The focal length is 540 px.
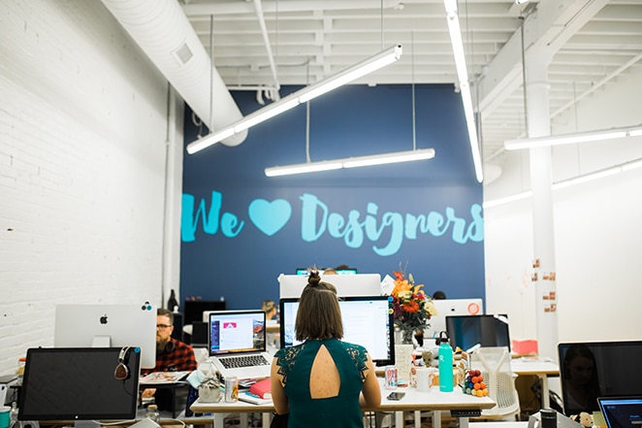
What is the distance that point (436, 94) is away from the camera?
8.61 meters

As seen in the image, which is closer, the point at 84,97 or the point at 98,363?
the point at 98,363

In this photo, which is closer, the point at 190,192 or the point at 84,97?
the point at 84,97

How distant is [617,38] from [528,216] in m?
5.50

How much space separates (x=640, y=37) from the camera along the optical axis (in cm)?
675

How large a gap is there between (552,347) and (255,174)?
4822mm

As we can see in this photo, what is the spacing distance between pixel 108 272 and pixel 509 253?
31.7 feet

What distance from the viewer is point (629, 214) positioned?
7.68 meters

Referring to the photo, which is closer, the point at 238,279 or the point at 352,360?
the point at 352,360

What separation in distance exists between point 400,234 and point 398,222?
182mm

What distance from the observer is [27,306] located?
416 cm

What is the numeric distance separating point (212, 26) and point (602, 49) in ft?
16.3

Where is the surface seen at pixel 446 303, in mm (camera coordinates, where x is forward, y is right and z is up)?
(5094, 1180, -838)

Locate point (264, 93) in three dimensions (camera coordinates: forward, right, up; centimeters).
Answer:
(872, -91, 193)

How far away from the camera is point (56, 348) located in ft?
8.79

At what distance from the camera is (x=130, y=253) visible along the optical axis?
20.8 feet

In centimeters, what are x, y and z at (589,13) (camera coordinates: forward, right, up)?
(545, 270, 202)

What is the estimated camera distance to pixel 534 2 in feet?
19.8

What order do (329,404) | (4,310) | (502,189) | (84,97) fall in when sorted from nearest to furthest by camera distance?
(329,404) → (4,310) → (84,97) → (502,189)

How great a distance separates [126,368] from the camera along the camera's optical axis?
263 centimetres

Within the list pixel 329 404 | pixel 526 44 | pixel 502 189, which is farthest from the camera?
pixel 502 189

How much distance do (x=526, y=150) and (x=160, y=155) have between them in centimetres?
787

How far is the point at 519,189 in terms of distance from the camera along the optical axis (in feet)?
40.2
